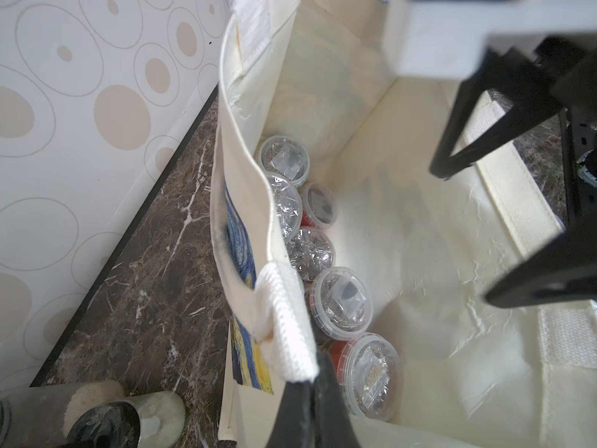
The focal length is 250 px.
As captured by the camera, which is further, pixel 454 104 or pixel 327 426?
pixel 454 104

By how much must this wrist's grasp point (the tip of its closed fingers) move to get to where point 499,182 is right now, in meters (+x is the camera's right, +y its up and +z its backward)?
(0.159, 0.082, -0.100)

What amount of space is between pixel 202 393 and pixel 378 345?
0.865 feet

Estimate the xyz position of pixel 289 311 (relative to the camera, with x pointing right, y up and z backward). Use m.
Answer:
(-0.003, -0.027, -0.083)

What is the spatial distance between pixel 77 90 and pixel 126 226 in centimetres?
22.7

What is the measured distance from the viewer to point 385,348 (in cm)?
23.6

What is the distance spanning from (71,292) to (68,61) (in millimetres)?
343

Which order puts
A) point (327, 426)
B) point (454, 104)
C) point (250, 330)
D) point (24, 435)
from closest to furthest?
point (327, 426), point (250, 330), point (454, 104), point (24, 435)

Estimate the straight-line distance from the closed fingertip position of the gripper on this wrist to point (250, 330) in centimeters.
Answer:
2.7

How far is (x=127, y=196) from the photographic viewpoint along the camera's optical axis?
1.674ft

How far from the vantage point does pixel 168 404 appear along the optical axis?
1.078ft

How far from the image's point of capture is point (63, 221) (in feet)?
1.38

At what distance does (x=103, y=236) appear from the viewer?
48.3cm

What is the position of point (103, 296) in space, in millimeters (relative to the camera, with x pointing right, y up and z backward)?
(-327, -115, -441)

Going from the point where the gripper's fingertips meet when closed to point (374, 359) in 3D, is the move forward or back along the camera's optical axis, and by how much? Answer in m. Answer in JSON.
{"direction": "forward", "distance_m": 0.134}

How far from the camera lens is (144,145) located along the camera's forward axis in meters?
0.52

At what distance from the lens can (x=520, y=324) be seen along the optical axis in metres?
0.17

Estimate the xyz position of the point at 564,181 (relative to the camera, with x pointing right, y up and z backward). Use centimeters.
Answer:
(43.7, 6.5, -38.6)

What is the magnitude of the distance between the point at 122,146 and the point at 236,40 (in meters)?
0.44

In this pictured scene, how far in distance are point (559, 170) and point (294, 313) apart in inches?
21.69

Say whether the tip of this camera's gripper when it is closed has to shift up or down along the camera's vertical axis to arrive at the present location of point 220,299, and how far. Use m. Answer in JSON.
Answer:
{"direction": "down", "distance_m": 0.062}

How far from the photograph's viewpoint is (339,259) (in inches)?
14.40

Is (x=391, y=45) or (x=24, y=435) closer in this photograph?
(x=391, y=45)

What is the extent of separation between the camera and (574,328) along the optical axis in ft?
0.50

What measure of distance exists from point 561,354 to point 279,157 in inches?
11.91

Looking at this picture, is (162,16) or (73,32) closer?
(73,32)

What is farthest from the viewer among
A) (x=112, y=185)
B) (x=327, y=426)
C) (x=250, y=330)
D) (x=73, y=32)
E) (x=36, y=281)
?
(x=112, y=185)
